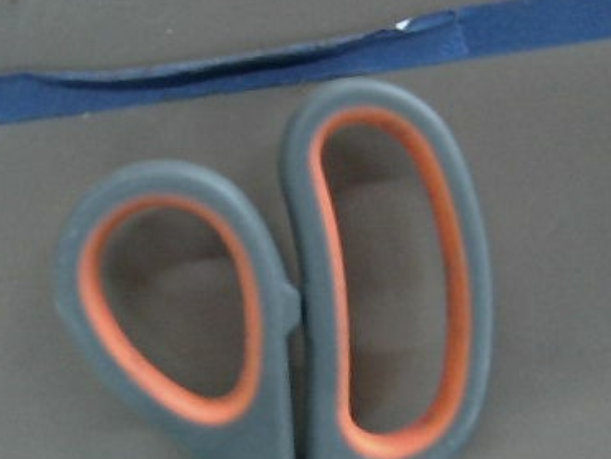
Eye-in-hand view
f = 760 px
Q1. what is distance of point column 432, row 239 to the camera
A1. 157 mm

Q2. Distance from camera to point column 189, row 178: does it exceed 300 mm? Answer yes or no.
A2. No

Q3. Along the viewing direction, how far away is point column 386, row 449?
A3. 142 mm

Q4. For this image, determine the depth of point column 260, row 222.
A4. 143 mm

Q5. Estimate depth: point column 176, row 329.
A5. 152 mm

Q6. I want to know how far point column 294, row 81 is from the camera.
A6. 153 mm

